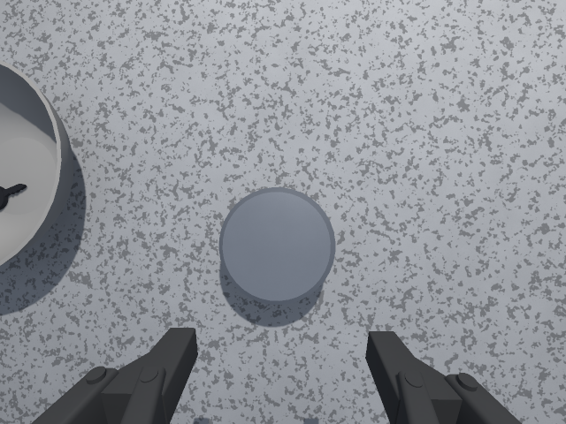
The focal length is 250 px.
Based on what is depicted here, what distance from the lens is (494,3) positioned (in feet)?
0.681

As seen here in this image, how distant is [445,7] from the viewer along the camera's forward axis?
21.0cm

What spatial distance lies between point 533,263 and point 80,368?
1.276 ft

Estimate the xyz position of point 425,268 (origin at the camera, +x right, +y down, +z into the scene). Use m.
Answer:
(0.116, 0.046, 0.200)

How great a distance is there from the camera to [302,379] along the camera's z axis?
202mm

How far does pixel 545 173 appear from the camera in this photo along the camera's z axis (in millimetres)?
198

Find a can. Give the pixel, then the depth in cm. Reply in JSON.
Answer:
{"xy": [277, 246], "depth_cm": 17.4}

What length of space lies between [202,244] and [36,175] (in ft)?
0.541

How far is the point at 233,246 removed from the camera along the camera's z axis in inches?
6.93

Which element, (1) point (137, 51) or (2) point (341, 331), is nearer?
(2) point (341, 331)

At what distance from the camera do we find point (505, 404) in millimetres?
191

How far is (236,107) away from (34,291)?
0.245 metres

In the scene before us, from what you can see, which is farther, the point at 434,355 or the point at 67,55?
the point at 67,55

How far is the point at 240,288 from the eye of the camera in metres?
0.175

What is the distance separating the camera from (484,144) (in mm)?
202

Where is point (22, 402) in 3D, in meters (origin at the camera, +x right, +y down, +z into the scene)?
(-0.229, 0.168, 0.216)

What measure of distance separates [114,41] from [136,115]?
7.4 centimetres

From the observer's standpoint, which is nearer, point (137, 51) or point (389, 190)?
point (389, 190)

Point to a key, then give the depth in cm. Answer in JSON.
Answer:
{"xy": [8, 193], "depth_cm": 21.9}
